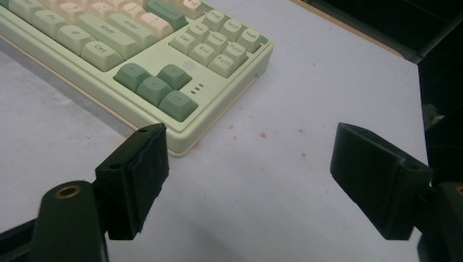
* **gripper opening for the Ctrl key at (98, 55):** 1.5 cm
